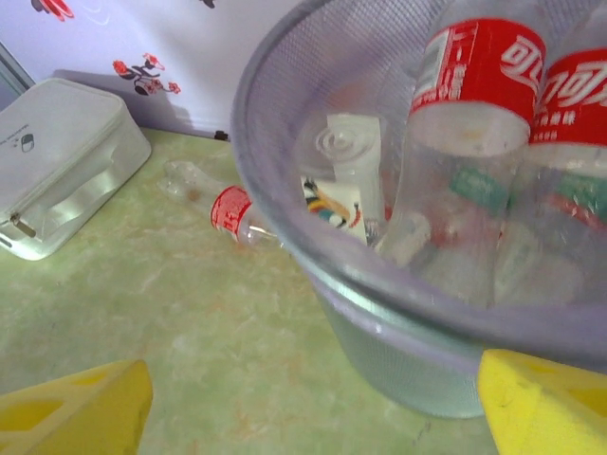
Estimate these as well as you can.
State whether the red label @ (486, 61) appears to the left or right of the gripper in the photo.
right
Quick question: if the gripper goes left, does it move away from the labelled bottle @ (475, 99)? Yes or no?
yes
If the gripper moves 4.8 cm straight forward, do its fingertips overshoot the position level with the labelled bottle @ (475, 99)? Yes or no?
no
